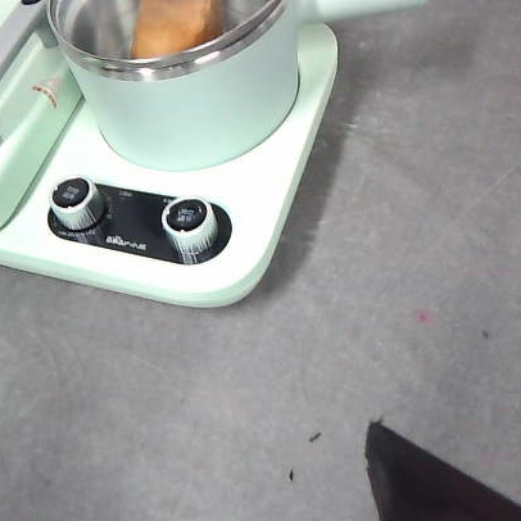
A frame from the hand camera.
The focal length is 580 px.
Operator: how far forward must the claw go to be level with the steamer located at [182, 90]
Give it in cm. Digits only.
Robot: 27
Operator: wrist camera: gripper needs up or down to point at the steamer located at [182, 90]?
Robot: up
